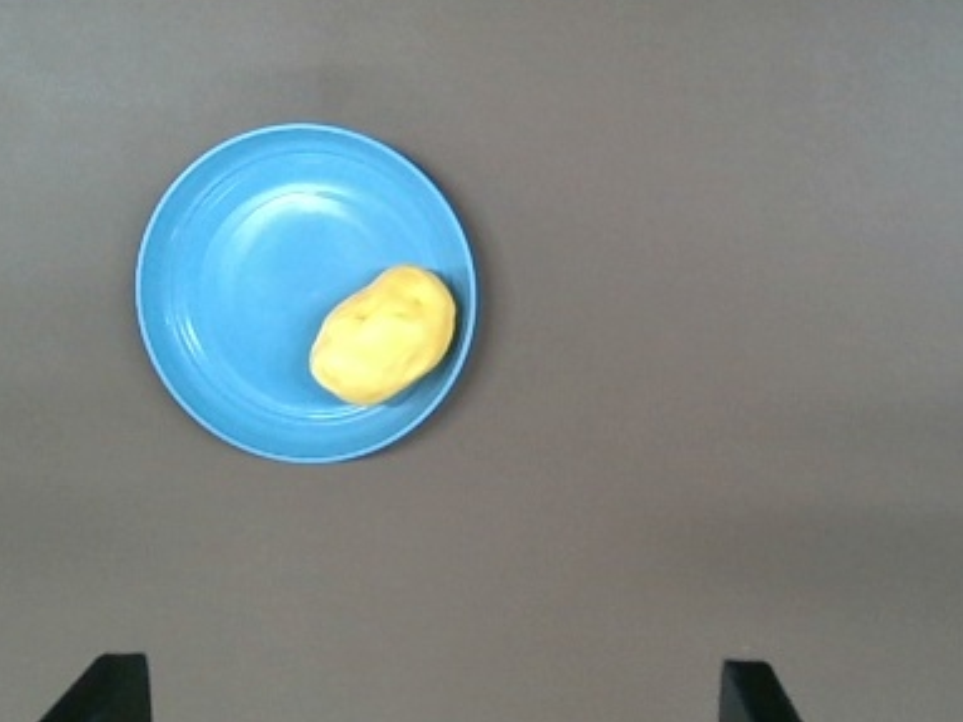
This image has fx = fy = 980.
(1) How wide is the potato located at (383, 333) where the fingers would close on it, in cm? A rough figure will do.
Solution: ~6 cm
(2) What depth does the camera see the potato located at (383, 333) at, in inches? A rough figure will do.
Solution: ~21 in
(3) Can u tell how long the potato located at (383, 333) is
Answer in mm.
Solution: ~88 mm
